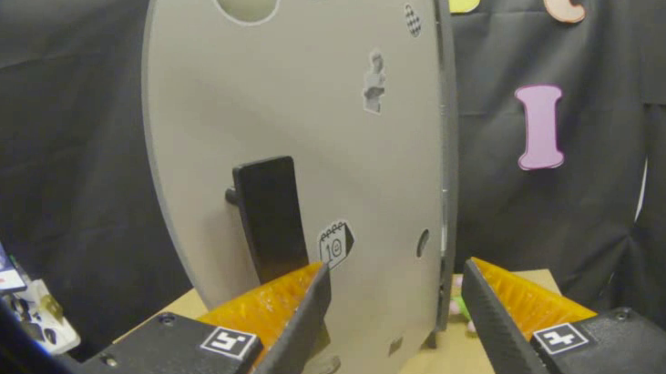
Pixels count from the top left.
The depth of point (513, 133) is 82.2 centimeters.
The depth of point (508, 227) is 92.2 centimeters.
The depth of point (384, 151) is 28.9 centimeters.
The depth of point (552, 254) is 88.5 centimeters.
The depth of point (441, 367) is 51.4 centimeters.
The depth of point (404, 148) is 31.9 centimeters.
